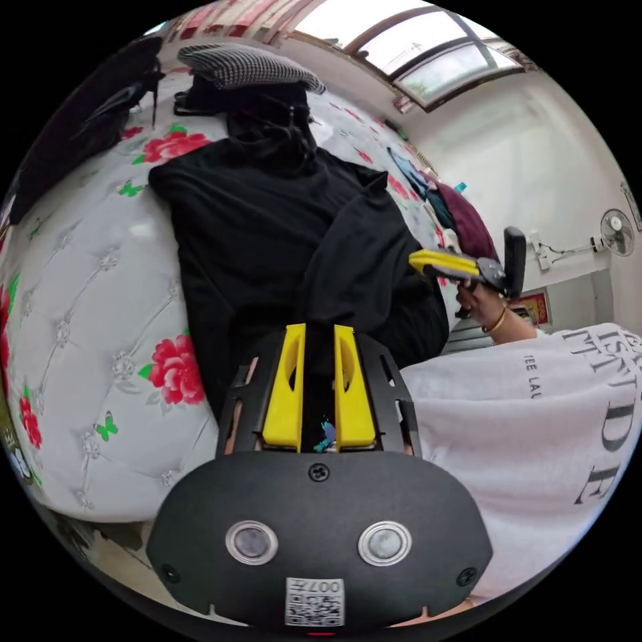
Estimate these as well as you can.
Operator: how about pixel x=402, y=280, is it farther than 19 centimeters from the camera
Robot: Yep.
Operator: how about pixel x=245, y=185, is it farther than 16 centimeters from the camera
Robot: Yep.
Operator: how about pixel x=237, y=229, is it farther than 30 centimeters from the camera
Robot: Nope.
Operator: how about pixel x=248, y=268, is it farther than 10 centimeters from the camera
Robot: Yep.
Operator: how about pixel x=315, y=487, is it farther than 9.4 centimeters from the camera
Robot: Nope.
